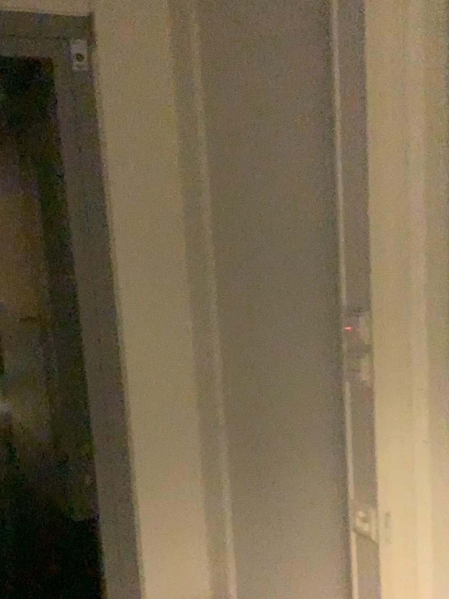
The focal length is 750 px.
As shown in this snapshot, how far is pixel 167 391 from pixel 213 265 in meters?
0.48

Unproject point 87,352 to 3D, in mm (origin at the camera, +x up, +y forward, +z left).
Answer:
(-184, 2590, 473)

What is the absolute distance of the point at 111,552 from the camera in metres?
2.61

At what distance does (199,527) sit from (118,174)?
1.30 m

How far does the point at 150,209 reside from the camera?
2.57m

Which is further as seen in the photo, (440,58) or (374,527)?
(374,527)

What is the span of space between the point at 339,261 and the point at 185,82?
39.7 inches

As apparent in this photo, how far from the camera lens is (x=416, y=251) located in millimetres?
1681

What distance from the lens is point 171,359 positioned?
2647mm

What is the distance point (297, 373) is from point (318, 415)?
0.47ft

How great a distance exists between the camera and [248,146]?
7.52 ft

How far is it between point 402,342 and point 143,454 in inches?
48.6

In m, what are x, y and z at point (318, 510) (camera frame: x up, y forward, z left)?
(-0.63, 2.19, -0.28)

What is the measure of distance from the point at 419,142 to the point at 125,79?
1167 mm

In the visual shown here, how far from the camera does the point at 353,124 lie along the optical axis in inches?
69.7

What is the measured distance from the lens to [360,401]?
1788mm

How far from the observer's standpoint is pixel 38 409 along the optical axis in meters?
4.03

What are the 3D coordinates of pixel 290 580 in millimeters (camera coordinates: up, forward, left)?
(-911, 2389, -212)

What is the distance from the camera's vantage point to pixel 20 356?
415cm
